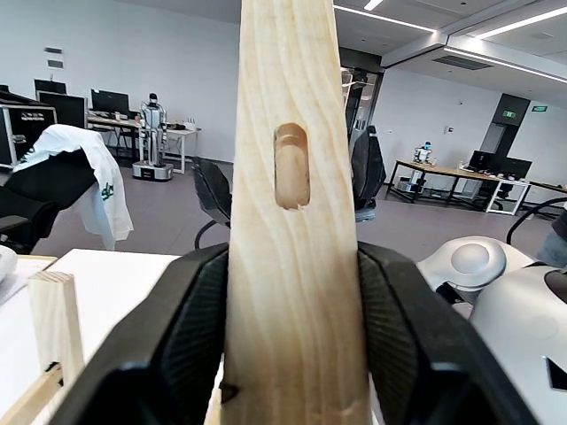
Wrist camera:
proximity winner the point at (245, 130) vs the point at (40, 152): The point at (245, 130).
the point at (245, 206) camera range: 83 millimeters.
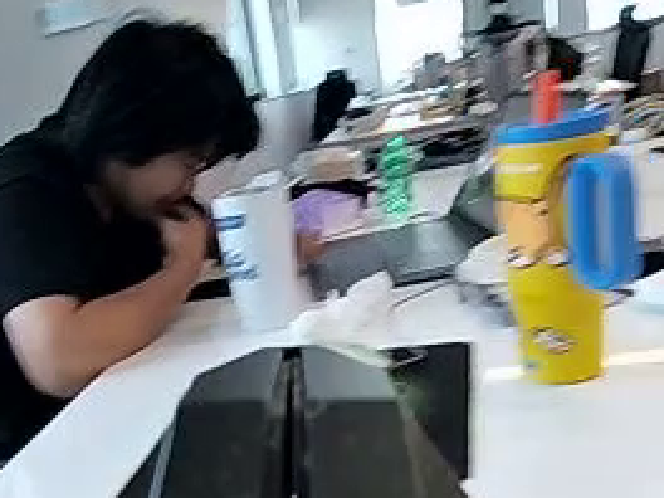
proximity winner the point at (106, 199) vs the point at (587, 343): The point at (587, 343).
the point at (177, 192) camera range: 1056 millimeters.
